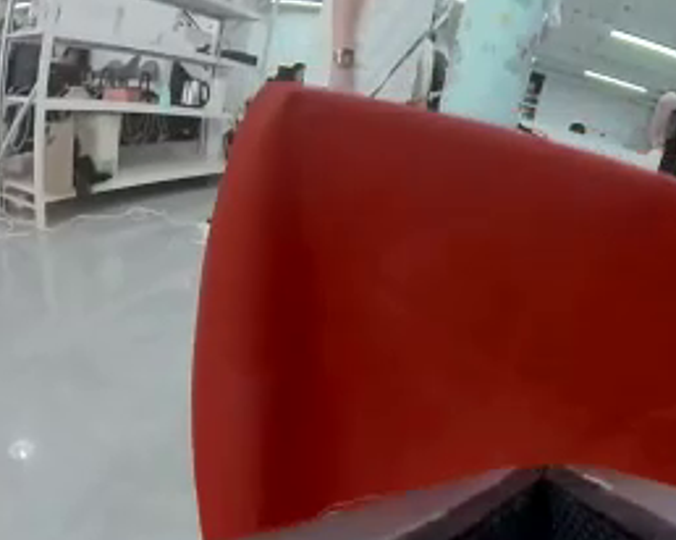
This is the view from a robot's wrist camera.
Q: ok so point (x=507, y=224) and point (x=226, y=266), which one is further away from the camera in this shot
A: point (x=226, y=266)
Q: whats closer to the camera point (x=459, y=142) or point (x=216, y=515)
A: point (x=459, y=142)
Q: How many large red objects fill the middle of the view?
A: One
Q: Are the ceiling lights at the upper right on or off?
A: They are on
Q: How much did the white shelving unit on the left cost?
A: Can't tell from the photo
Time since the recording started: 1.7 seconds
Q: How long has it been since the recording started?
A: 1.7 seconds
Q: Please report the distance between the lens and point (x=643, y=27). (Unit: metres)
A: 3.478 m
Q: Range to the spot @ (x=499, y=3), in metres?
A: 0.279 m
